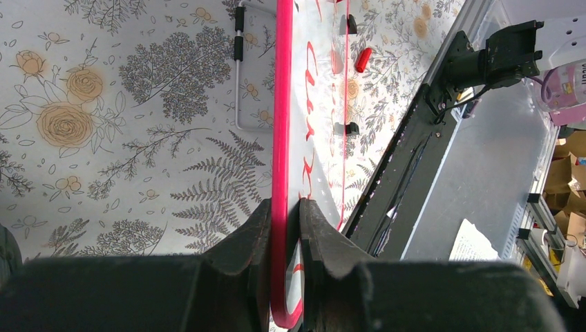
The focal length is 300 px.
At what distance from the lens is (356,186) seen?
1.483ft

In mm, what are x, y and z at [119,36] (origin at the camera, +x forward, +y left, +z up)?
(283, 169, 128)

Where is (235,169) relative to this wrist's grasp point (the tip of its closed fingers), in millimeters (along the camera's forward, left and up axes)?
(197, 66, 18)

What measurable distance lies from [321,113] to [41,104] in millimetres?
241

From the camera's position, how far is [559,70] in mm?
765

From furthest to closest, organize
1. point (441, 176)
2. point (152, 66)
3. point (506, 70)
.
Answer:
point (441, 176) > point (506, 70) > point (152, 66)

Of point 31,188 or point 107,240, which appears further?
point 107,240

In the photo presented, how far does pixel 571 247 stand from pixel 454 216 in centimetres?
52.3

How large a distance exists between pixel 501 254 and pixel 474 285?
84.9 cm

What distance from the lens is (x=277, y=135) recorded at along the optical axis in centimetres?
11.4

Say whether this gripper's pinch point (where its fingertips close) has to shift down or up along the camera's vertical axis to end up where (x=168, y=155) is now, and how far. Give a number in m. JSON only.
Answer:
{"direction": "up", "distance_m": 0.033}

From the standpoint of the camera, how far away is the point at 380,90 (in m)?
0.48

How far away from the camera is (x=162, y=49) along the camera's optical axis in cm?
30.4

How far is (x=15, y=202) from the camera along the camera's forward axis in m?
0.24

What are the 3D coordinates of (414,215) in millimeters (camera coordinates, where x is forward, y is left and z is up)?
(526, -214, -82)

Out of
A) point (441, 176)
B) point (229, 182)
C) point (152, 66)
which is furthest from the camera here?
point (441, 176)

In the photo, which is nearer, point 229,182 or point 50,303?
point 50,303

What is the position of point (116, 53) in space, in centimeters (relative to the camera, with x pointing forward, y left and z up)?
(28.2, 17.1, 11.1)

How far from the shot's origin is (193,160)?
1.050 feet

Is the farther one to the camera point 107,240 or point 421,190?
point 421,190

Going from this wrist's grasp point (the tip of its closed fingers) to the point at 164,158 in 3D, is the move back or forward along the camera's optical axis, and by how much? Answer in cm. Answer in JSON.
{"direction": "forward", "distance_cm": 15.5}

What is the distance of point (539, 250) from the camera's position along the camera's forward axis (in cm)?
75.8

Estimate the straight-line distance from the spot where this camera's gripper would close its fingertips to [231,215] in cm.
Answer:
20.9

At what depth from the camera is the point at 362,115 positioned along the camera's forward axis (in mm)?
460

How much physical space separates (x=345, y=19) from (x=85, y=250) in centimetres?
39.0

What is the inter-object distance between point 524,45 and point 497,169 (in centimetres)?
33.6

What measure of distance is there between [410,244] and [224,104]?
39.3 centimetres
